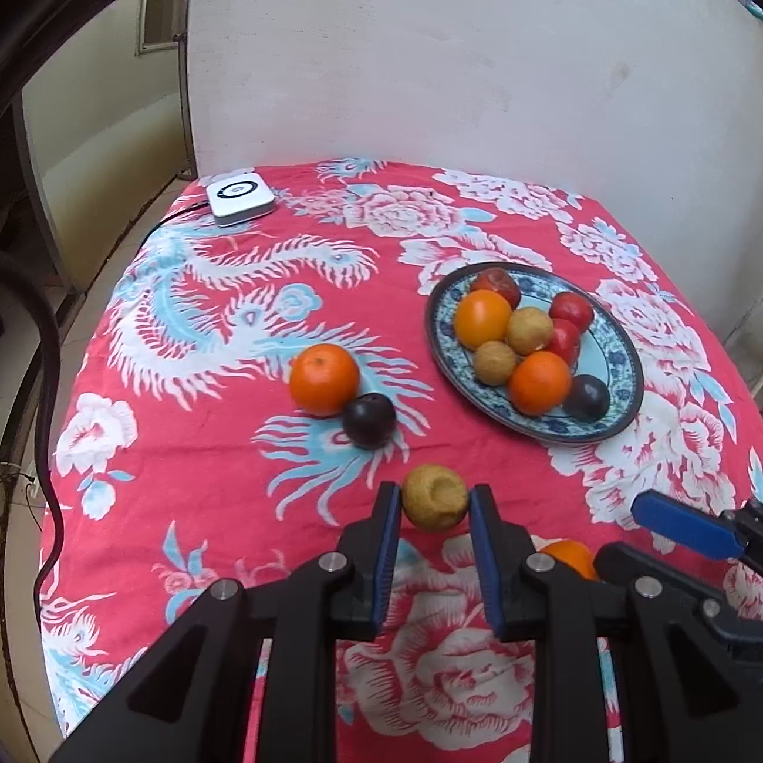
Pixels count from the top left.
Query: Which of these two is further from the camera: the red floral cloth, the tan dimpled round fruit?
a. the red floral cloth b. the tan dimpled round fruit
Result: a
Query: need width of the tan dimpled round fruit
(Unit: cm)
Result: 2.2 centimetres
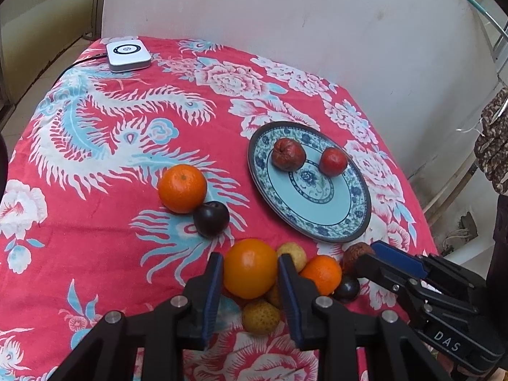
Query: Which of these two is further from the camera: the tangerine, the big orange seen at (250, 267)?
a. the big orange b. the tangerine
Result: b
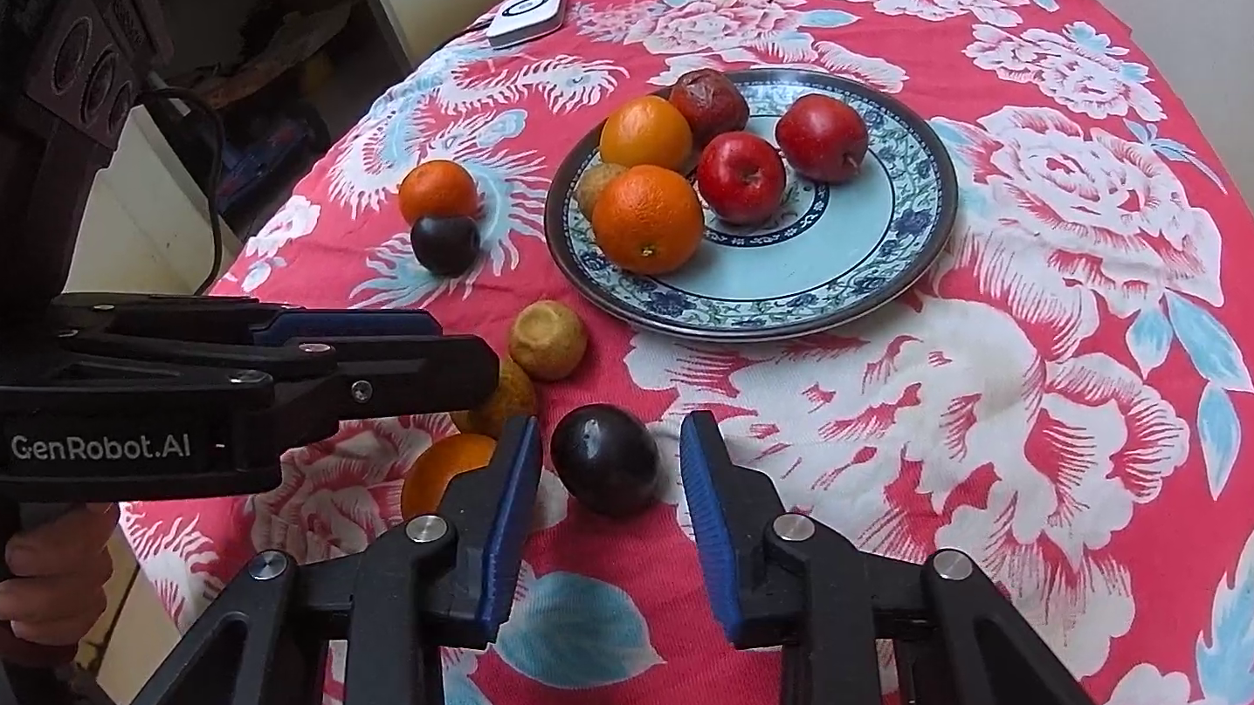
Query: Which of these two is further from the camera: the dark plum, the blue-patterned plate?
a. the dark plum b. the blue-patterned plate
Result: b
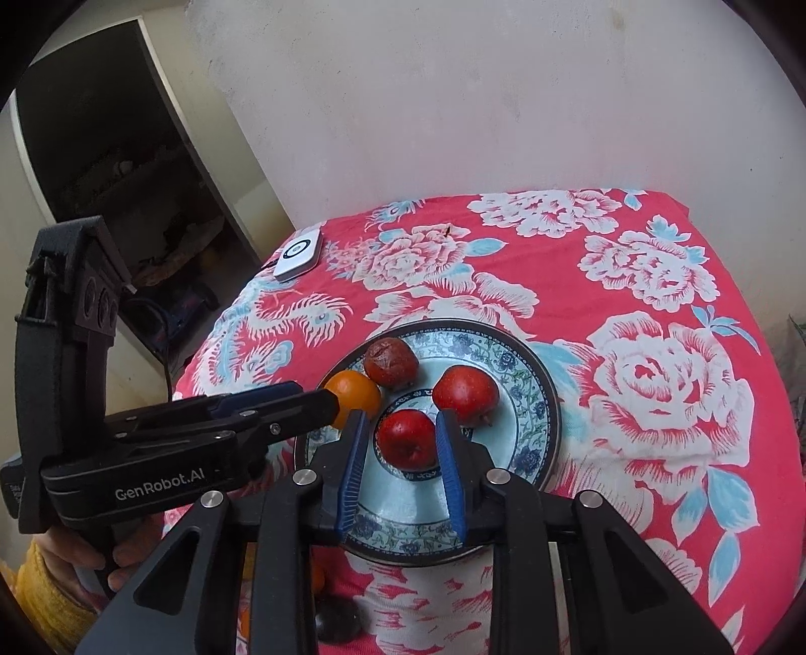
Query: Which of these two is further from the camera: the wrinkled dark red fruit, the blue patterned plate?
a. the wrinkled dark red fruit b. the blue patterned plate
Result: a
